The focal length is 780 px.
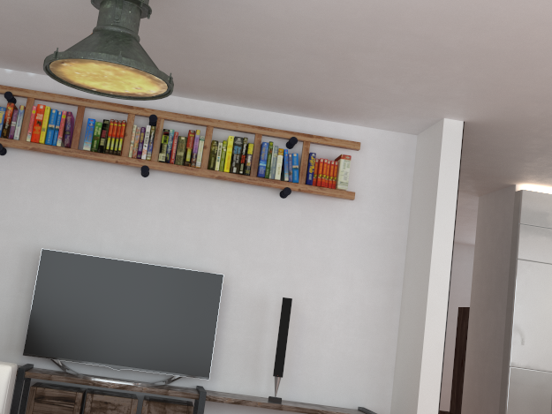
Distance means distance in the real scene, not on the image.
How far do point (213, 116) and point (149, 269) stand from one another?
1.21m

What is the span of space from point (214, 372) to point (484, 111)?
8.25 ft

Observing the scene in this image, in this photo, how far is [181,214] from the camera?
5.53 metres

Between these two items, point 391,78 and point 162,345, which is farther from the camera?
point 162,345

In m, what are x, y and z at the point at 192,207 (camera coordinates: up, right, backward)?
(-0.01, -0.59, -5.55)

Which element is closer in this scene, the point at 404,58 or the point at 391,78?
the point at 404,58

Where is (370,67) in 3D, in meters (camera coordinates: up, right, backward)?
(0.80, 0.54, -4.52)

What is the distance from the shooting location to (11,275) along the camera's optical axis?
17.4 ft

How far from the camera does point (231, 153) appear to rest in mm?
5478

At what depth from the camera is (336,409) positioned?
17.6 ft

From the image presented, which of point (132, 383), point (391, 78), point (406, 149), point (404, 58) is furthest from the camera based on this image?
point (406, 149)

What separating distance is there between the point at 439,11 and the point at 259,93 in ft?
6.16

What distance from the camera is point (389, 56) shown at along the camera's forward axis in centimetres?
431

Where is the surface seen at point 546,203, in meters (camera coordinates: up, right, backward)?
(0.03, 2.37, -7.02)

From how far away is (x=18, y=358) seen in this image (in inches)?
206

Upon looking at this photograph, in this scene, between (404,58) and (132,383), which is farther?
(132,383)

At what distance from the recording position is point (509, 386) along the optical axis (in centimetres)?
676

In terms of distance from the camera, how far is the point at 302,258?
5630 millimetres

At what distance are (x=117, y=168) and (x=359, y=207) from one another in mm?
1774

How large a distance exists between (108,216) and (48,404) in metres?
1.32

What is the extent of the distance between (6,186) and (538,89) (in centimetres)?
351

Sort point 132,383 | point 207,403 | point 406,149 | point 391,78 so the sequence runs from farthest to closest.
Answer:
1. point 406,149
2. point 207,403
3. point 132,383
4. point 391,78

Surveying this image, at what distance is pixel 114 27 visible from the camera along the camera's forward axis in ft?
10.9
